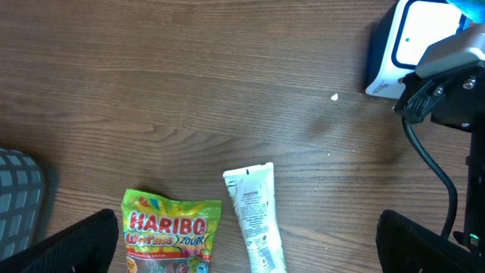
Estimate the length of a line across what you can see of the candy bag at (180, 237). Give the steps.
Real size ≈ 12.7 cm
Edge pixels: (123, 230), (213, 242)
Size in pixels = √((213 - 123)² + (242 - 230)²) = 91 px
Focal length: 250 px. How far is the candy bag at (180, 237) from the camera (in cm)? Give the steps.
Distance = focal length · real size / size in pixels = 250 · 12.7 / 91 = 34.9 cm
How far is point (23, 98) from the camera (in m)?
0.41
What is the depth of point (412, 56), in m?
0.31
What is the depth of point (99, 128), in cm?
40.2
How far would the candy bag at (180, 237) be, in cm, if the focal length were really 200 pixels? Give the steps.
Distance = focal length · real size / size in pixels = 200 · 12.7 / 91 = 27.9 cm
